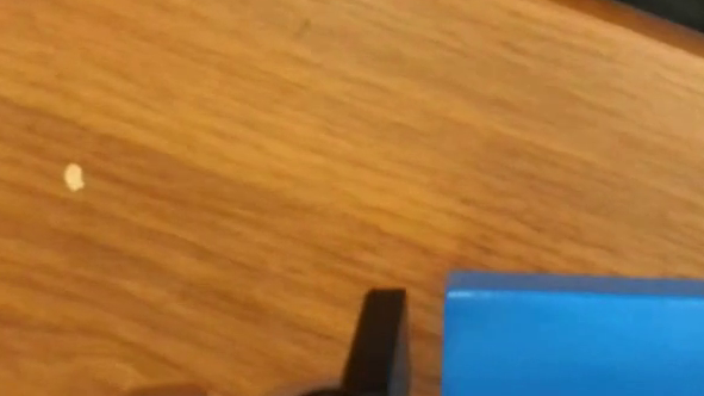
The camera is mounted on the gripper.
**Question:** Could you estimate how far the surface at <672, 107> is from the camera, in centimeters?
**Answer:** About 18.7 centimeters.

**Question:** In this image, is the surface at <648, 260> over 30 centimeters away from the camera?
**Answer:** No.

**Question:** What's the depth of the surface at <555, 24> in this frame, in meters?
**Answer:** About 0.191 meters.

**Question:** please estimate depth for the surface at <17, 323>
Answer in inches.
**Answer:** About 8.2 inches.

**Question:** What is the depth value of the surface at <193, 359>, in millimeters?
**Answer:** About 203 millimeters.

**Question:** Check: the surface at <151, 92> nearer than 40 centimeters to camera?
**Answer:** Yes.

